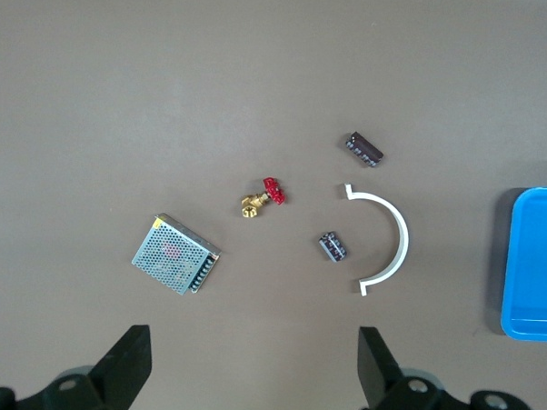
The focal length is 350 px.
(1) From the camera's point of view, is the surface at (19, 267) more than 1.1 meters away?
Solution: no
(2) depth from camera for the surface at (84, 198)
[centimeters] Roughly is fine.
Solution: 65
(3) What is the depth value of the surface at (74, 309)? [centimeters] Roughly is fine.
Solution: 69
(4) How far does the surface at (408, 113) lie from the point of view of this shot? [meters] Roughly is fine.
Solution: 0.59
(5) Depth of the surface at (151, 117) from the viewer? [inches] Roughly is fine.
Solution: 25
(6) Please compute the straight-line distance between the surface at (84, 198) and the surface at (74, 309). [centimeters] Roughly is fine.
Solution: 22
